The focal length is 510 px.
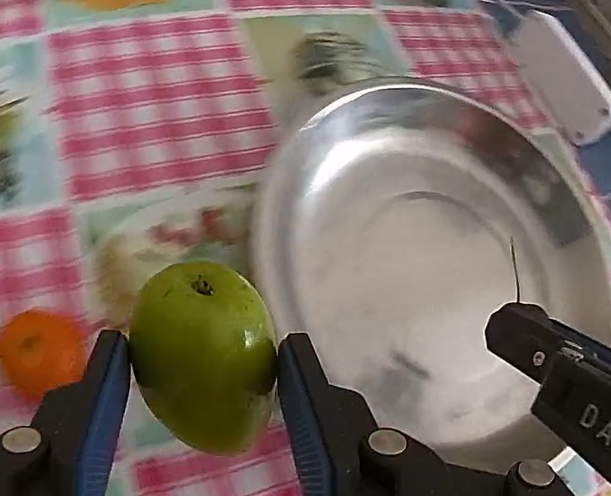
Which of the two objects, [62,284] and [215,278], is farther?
[62,284]

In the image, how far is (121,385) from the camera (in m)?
0.100

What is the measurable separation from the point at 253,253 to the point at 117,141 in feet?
0.332

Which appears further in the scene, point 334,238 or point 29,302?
point 334,238

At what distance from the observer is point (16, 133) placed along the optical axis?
0.227 meters

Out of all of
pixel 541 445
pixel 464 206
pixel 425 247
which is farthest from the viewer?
pixel 464 206

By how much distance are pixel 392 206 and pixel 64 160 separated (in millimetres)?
178

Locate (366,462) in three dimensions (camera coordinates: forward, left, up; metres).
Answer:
(0.077, -0.011, -0.034)

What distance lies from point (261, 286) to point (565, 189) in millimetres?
218

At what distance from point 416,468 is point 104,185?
20.7 centimetres

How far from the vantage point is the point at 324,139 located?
10.31 inches

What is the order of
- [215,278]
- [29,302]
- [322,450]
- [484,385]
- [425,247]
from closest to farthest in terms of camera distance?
[322,450] < [215,278] < [29,302] < [484,385] < [425,247]

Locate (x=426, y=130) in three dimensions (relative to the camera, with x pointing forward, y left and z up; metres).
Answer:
(0.302, -0.076, 0.070)

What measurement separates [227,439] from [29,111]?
21.2 cm

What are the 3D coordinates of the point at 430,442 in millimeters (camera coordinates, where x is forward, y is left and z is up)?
(231, -64, -94)

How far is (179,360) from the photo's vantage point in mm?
102

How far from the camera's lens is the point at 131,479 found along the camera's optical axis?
18.4 centimetres

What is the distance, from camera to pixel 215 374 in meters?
0.103

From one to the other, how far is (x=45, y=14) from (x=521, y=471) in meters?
0.325

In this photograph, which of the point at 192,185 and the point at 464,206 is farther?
the point at 464,206

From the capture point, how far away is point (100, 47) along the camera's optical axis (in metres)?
0.265

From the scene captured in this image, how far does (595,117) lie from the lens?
1.159 ft

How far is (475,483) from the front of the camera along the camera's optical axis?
0.077 meters
